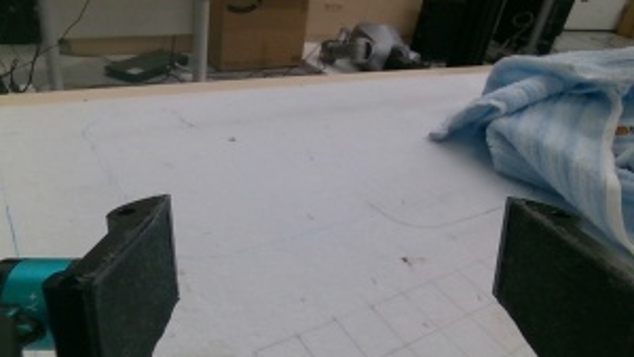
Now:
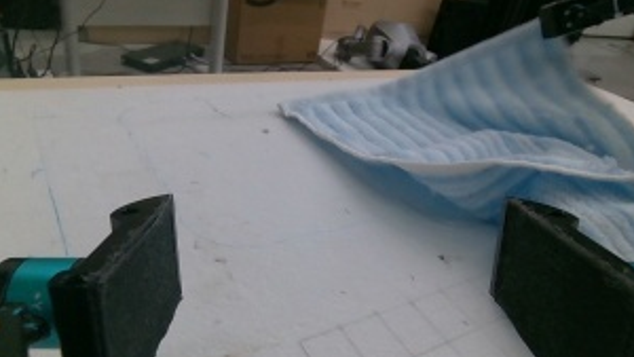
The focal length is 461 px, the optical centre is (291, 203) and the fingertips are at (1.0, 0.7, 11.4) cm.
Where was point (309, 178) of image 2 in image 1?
[275, 186]
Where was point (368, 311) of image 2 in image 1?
[327, 317]
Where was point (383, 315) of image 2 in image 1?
[342, 321]
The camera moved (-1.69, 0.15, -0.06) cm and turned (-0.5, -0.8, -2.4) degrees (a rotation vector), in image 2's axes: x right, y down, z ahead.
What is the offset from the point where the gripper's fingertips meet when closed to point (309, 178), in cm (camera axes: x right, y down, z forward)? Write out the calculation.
In image 1: (275, 186)
Lens distortion: small
With the camera's turn undone = (275, 186) rotated by (0.5, 0.8, 2.4) degrees = (282, 181)
Disparity in x = 282 − 309 = -27 px
Pixels from centre = 282 − 291 = -9 px
Depth = (focal length × move right − pixels from centre × move ahead) / disparity = (461 × (-1.69) − (-9) × (-0.06)) / (-27) = (-779.09 − 0.54) / (-27) = -779.63 / (-27) = 28.9 cm
Right of the camera = (x − centre x) × depth / focal length = (309 − 291) × 28.9 / 461 = 1.1 cm
Down from the camera = (y − centre y) × depth / focal length = (178 − 203) × 28.9 / 461 = -1.6 cm
Offset = (right, down, depth) − fingertips = (1.1, -1.6, 28.9) − (1.0, 0.7, 11.4) = (0.1, -2.3, 17.5) cm
Between the fingers? no
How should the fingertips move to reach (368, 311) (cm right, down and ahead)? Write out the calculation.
In image 1: (327, 317)
Lens distortion: small
With the camera's turn undone = (327, 317) rotated by (0.5, 0.8, 2.4) degrees = (329, 314)
Disparity in x = 329 − 368 = -39 px
Pixels from centre = 329 − 291 = 38 px
Depth = (focal length × move right − pixels from centre × move ahead) / disparity = (461 × (-1.69) − 38 × (-0.06)) / (-39) = (-779.09 − (-2.28)) / (-39) = -776.81 / (-39) = 19.9 cm
Right of the camera = (x − centre x) × depth / focal length = (368 − 291) × 19.9 / 461 = 3.3 cm
Down from the camera = (y − centre y) × depth / focal length = (311 − 203) × 19.9 / 461 = 4.7 cm
Offset = (right, down, depth) − fingertips = (3.3, 4.7, 19.9) − (1.0, 0.7, 11.4) = (2.3, 4.0, 8.5) cm
Between the fingers? no
